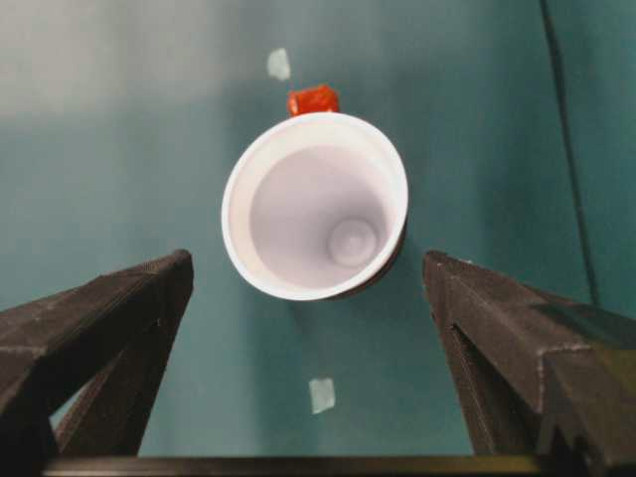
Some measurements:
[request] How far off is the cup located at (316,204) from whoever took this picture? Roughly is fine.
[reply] approx. 30 centimeters
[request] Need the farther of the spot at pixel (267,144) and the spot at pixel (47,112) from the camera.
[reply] the spot at pixel (47,112)
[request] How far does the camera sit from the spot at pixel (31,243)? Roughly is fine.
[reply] approx. 34 centimeters
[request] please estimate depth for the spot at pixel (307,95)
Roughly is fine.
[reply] approx. 27 centimeters
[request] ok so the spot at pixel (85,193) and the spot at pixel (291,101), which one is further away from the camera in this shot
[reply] the spot at pixel (85,193)
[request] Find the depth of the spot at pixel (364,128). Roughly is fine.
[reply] approx. 25 centimeters
